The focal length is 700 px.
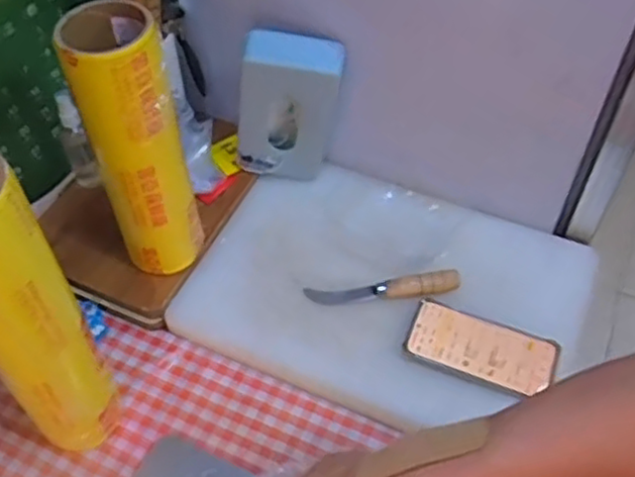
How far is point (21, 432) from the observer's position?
74.2 centimetres

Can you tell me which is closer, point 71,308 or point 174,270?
point 71,308

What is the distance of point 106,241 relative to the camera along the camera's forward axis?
2.708 ft

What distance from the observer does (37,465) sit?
2.358ft

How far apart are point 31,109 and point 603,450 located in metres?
0.70

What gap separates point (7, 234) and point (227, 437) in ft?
1.13

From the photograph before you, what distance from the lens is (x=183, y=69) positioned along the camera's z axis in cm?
90.6

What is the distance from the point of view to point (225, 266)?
2.749 feet

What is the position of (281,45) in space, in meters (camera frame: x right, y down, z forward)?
(-0.039, -0.206, 0.753)

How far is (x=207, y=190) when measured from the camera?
0.89 meters

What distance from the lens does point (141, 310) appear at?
80.0 centimetres

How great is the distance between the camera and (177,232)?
2.503 feet

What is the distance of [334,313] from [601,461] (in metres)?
0.41

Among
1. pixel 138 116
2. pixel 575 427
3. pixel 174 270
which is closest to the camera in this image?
pixel 575 427

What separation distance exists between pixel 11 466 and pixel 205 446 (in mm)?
202

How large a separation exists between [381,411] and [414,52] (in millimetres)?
398

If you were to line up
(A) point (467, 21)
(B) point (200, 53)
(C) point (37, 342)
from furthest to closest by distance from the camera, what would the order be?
(B) point (200, 53), (A) point (467, 21), (C) point (37, 342)

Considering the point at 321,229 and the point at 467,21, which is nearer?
the point at 467,21

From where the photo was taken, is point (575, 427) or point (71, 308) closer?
point (575, 427)

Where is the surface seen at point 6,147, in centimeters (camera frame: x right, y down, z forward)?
(-35.3, -10.4, 78.8)

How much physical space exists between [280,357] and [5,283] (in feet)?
1.09

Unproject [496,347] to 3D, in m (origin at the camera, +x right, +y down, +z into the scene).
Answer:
(0.189, 0.115, 0.748)

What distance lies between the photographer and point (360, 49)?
817mm
